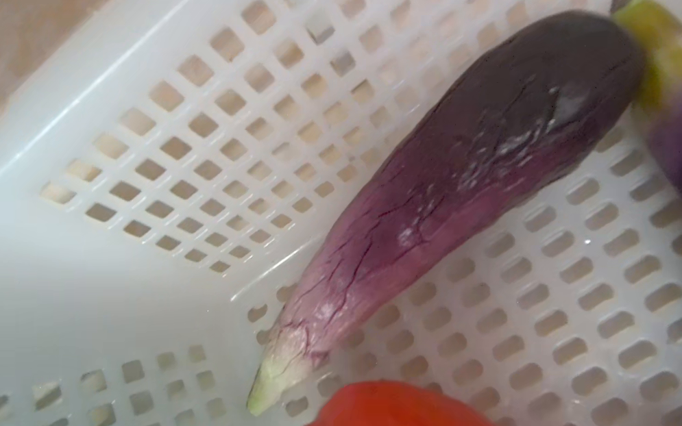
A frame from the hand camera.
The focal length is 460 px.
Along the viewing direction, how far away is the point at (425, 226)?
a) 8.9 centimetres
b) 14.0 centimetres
b
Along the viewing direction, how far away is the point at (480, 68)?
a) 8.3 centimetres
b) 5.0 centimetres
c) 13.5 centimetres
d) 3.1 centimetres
c
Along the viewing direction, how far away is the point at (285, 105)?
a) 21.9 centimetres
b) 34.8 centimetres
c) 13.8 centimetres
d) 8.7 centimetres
c
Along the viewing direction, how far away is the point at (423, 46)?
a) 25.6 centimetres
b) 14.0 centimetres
b
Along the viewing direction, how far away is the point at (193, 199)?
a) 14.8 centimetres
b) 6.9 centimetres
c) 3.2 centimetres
a
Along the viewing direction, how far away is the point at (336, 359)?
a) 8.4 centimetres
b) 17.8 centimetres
b
